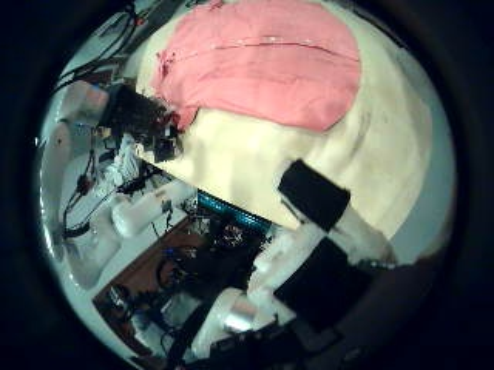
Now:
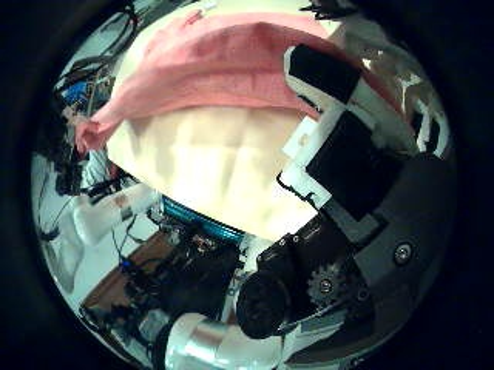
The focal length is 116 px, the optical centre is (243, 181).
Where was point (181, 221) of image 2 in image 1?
[214, 212]
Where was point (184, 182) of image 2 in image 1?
[222, 180]
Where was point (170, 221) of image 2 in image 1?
[202, 212]
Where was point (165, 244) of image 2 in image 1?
[192, 232]
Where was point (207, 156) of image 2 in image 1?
[244, 160]
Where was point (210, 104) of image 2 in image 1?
[247, 116]
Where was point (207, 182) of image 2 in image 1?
[243, 181]
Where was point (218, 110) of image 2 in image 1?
[254, 122]
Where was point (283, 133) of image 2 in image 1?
[309, 144]
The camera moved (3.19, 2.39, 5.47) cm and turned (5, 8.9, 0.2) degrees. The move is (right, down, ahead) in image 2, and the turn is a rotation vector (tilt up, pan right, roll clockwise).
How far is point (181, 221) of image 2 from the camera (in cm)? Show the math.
Same point in image 1: (214, 212)
Lens distortion: too large to triangulate
Depth ≈ 39.3 cm
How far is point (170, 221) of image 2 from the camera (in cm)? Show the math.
Same point in image 1: (202, 212)
Lens distortion: too large to triangulate
Depth ≈ 41.3 cm
